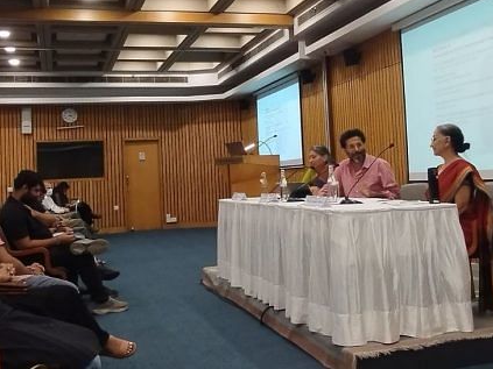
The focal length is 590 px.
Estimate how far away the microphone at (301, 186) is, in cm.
427.1
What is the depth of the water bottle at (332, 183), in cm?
355.7
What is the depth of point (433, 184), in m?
3.340
